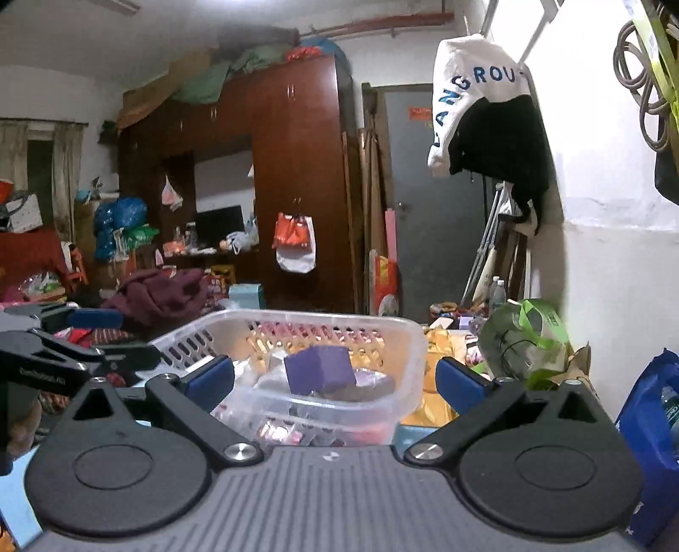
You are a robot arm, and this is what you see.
the spot at pixel (417, 122) z distance from camera = 7.8 ft
range to the spot at pixel (334, 52) = 7.1 ft
the spot at pixel (228, 49) or the spot at pixel (126, 163) in front = the spot at pixel (228, 49)
nearest to cam (the spot at pixel (370, 132)|the spot at pixel (514, 226)) = the spot at pixel (514, 226)
depth at the spot at pixel (119, 66) = 8.2 ft
